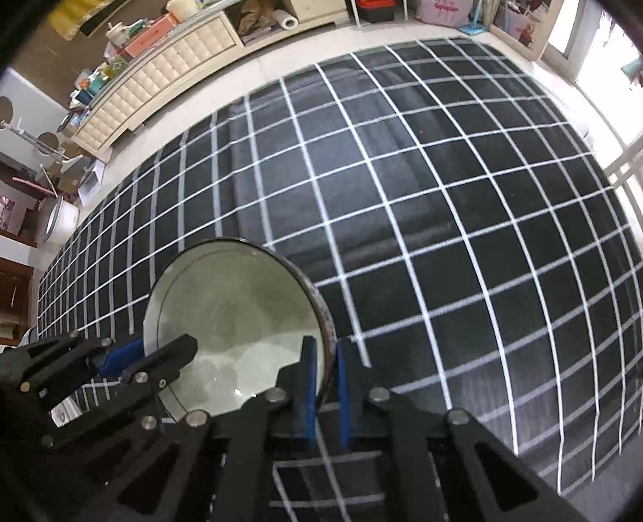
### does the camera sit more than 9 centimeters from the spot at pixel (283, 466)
Yes.

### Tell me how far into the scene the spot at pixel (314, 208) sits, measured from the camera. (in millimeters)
230 millimeters.

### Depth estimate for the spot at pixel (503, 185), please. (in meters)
0.189 meters.

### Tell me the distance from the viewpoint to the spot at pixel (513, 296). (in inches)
6.5 inches.

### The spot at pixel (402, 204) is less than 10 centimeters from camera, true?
No.

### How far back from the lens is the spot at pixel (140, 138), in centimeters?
114.9 centimeters.

